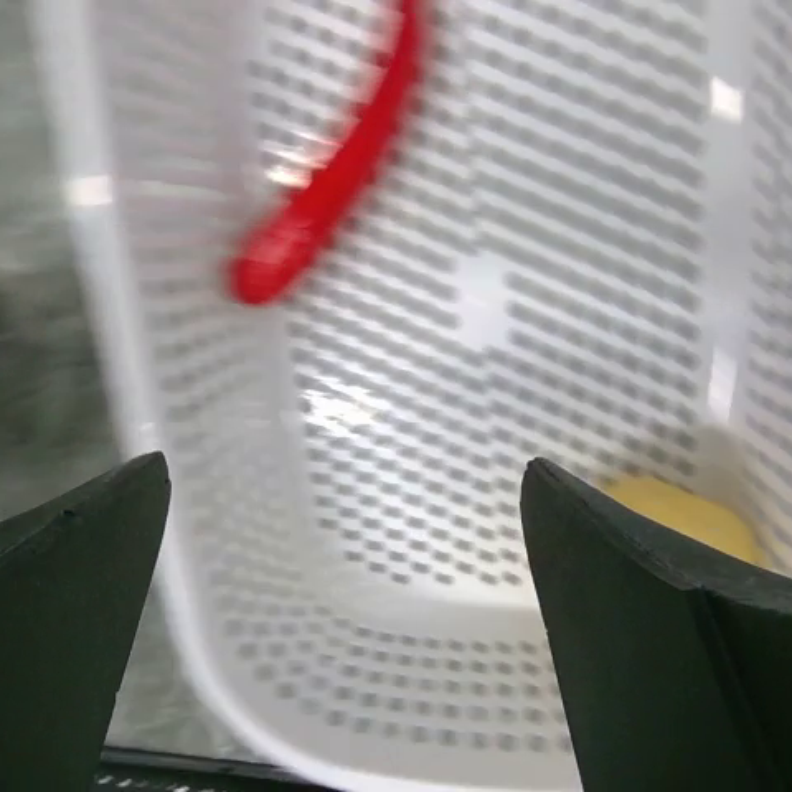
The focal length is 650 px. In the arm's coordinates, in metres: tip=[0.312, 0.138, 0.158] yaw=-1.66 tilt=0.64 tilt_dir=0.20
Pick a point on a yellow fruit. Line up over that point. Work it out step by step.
Yellow fruit: pixel (692, 515)
Going straight down, the gripper lands at: (422, 351)
Gap right in the picture: about 0.106 m
Gap up in the picture: about -0.048 m
Picture right, in the arm's axes = (cos(yaw), sin(yaw)) = (cos(-1.66), sin(-1.66)) = (-0.089, -0.996)
Picture up, in the arm's axes = (-sin(yaw), cos(yaw)) = (0.996, -0.089)
Move = gap right * picture right + gap up * picture up = 0.106 * (-0.089, -0.996) + (-0.048) * (0.996, -0.089) = (-0.057, -0.101) m
New position = tip + move = (0.312, 0.138) + (-0.057, -0.101) = (0.255, 0.037) m
Length of the move = sqrt((-0.057)^2 + (-0.101)^2) = 0.116 m
Lined up already (within 0.02 m)? 0.116 >= 0.02, so no
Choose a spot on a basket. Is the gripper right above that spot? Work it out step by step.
Basket: pixel (604, 271)
Going straight down, the gripper lands at: (422, 351)
Gap right in the picture: about 0.073 m
Gap up in the picture: about 0.036 m
Picture right, in the arm's axes = (cos(yaw), sin(yaw)) = (cos(-1.66), sin(-1.66)) = (-0.089, -0.996)
Picture up, in the arm's axes = (-sin(yaw), cos(yaw)) = (0.996, -0.089)
Move = gap right * picture right + gap up * picture up = 0.073 * (-0.089, -0.996) + 0.036 * (0.996, -0.089) = (0.029, -0.076) m
New position = tip + move = (0.312, 0.138) + (0.029, -0.076) = (0.341, 0.062) m
Length of the move = sqrt(0.029^2 + (-0.076)^2) = 0.081 m
Lined up (within 0.02 m)? 0.081 >= 0.02, so no
